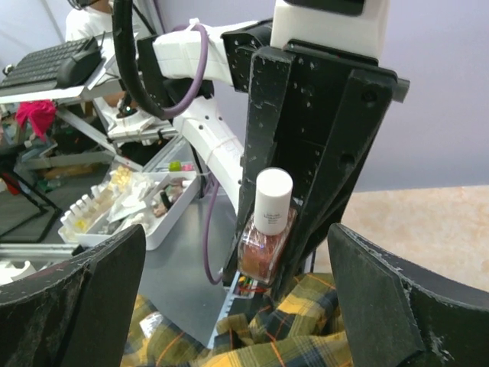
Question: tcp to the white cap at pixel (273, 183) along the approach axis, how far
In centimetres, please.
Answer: 1.2 cm

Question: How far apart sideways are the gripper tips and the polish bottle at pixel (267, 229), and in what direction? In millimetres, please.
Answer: 14 mm right

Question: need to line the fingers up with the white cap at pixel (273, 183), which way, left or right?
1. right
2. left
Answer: 1. right

